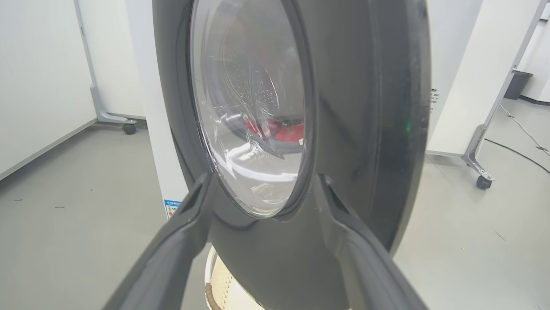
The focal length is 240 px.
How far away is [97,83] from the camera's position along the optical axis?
1.120m

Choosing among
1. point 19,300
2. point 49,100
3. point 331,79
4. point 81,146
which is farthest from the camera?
point 81,146

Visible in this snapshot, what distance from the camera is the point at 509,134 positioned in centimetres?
166.2

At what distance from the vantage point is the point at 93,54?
105.0 centimetres

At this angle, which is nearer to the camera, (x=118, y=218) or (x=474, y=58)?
(x=118, y=218)

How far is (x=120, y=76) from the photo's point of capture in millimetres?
1099

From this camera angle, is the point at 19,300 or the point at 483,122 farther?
the point at 483,122

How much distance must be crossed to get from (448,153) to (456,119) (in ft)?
0.574

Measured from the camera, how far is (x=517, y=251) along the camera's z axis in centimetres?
74.1

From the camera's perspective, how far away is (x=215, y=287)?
43.9 cm

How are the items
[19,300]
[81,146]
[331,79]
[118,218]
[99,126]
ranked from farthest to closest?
1. [99,126]
2. [81,146]
3. [118,218]
4. [19,300]
5. [331,79]

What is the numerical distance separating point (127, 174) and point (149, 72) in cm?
62.2

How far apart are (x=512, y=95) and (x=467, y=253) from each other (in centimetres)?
295.5

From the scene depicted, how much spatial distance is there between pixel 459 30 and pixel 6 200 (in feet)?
4.214

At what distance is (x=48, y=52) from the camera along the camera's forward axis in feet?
2.849

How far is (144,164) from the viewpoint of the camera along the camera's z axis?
0.990 meters

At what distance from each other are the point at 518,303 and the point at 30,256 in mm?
1252

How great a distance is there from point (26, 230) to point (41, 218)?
52 mm

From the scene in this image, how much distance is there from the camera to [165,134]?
1.711 ft

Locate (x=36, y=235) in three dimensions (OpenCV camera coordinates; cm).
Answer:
(-67.2, 22.7, 63.8)

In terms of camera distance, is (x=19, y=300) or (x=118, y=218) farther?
(x=118, y=218)

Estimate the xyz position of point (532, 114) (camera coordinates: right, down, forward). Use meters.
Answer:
(2.369, -0.374, 2.183)

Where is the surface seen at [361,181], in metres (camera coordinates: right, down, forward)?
(0.041, 0.013, 0.117)
